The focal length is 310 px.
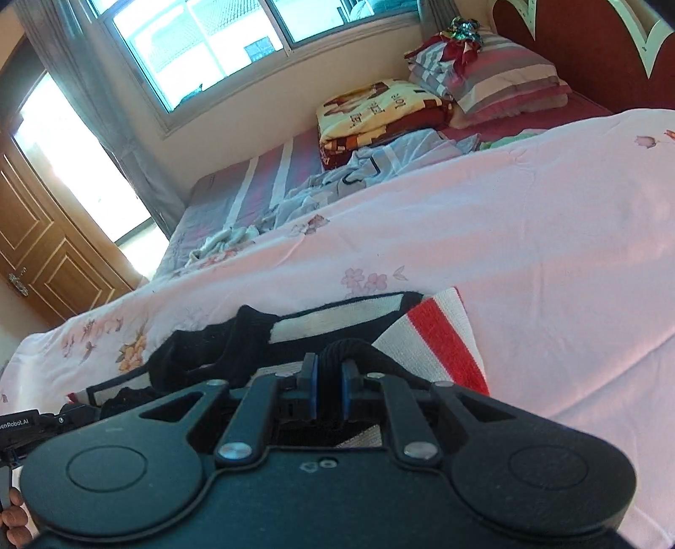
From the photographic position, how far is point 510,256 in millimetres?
213

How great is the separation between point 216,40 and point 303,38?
0.524 meters

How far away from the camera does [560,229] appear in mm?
205

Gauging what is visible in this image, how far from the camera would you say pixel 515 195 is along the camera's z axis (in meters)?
0.249

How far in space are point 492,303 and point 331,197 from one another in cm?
62.5

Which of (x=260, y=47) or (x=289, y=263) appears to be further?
(x=260, y=47)

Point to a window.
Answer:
(220,38)

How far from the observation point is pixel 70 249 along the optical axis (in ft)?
5.652

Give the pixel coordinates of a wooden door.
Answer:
(46, 236)

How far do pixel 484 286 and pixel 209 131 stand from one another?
1.734 metres

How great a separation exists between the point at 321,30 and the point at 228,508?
1913mm

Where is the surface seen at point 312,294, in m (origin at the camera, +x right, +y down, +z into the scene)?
(-0.017, 0.006, 0.269)

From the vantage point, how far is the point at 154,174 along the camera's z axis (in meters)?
1.539

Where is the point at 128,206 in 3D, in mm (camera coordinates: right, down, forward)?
(-2243, -899, 2872)

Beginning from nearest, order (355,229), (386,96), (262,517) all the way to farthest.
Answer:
(262,517), (355,229), (386,96)

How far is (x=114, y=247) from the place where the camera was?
2174 mm

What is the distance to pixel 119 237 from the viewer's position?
2990mm

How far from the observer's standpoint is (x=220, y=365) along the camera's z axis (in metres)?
0.251

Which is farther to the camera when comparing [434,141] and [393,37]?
[393,37]
